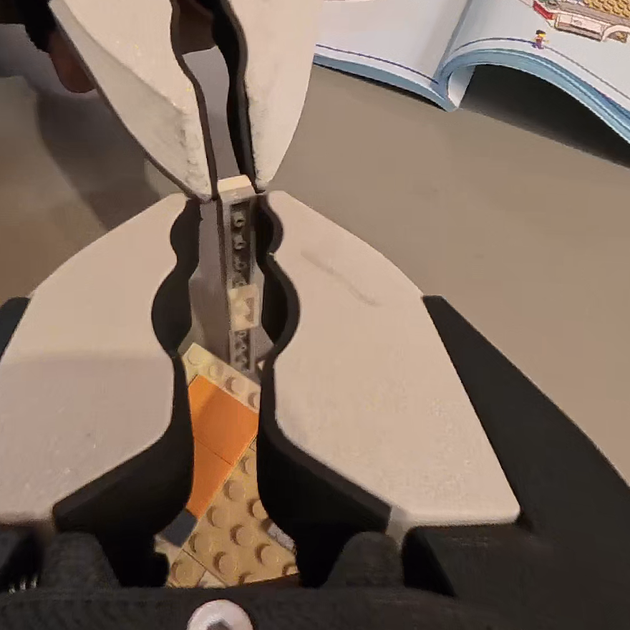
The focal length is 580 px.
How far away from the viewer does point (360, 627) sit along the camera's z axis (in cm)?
5.6

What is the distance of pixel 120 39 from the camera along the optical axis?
11.4 centimetres

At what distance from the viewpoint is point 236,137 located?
12.8cm

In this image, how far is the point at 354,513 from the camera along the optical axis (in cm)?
7.1

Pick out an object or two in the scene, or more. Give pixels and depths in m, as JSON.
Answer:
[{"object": "open instruction booklet", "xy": [624, 28], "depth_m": 0.250}]

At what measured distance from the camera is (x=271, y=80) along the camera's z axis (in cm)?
12.4

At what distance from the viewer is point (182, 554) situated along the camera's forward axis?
0.174 m

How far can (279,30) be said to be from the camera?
0.125m
